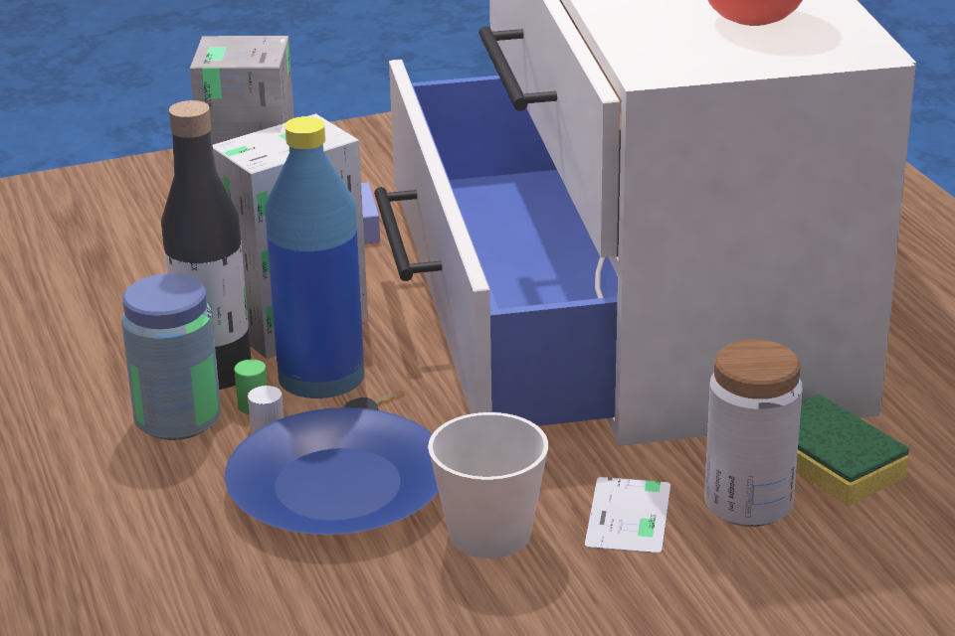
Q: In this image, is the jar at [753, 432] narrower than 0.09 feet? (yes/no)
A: no
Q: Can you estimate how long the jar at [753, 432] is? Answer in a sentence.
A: The estimate for the length of the jar at [753, 432] is 0.4 feet.
